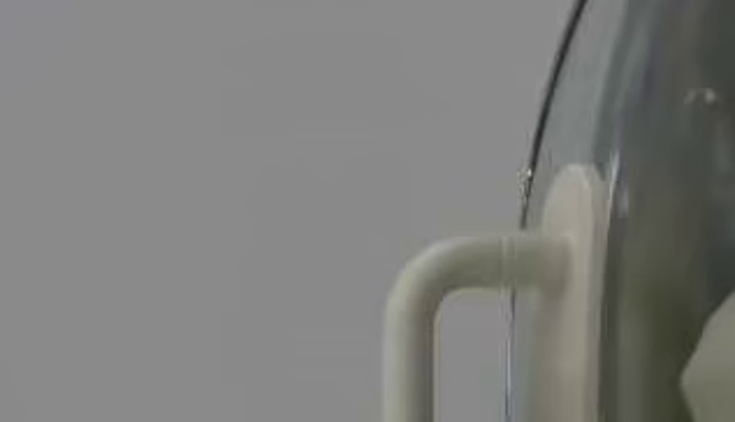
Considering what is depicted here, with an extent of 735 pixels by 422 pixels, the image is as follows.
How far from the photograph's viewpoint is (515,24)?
1.834 feet

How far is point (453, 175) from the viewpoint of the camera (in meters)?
0.54

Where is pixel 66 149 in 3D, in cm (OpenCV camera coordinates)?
(-20.0, -4.0, 51.4)

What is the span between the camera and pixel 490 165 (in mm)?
540

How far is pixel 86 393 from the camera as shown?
1.585 ft

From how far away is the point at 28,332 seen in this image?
1.600ft

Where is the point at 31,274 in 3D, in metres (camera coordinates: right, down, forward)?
(-0.219, 0.042, 0.496)

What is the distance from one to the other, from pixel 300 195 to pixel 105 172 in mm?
130

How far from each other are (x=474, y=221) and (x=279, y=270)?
0.14 meters

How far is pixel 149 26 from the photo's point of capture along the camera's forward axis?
0.53 metres

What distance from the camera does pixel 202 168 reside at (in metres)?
0.52

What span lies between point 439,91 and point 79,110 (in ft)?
0.80

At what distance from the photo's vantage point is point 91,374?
0.49 metres

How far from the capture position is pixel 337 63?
1.778ft

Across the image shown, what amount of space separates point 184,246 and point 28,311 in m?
0.11

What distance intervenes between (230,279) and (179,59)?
15.3cm

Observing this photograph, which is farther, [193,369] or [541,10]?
[541,10]

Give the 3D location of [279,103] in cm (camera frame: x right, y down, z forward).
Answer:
(-6.0, -7.2, 53.3)

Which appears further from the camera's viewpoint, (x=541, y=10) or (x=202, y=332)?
(x=541, y=10)

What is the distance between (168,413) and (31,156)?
193 millimetres
